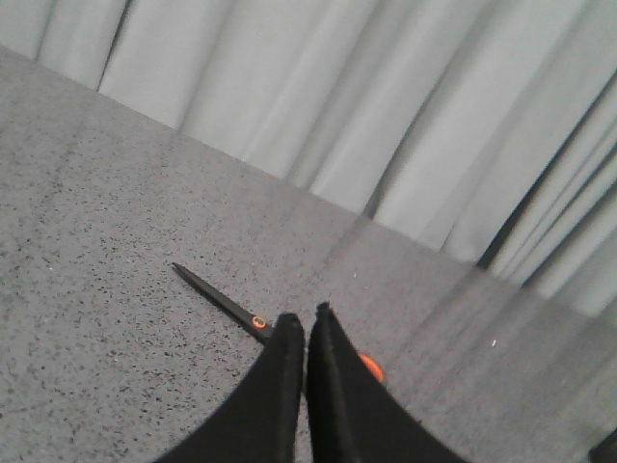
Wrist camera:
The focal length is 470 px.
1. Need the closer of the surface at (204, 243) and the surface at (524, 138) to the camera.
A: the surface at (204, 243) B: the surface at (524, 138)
A
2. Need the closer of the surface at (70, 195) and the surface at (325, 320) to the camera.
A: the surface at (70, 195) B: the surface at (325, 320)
B
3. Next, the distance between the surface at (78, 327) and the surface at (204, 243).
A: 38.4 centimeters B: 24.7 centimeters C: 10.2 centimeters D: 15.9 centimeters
D
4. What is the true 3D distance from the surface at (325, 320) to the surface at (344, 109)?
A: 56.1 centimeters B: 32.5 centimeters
A
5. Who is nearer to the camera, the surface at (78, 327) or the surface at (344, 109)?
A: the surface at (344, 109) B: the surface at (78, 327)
B
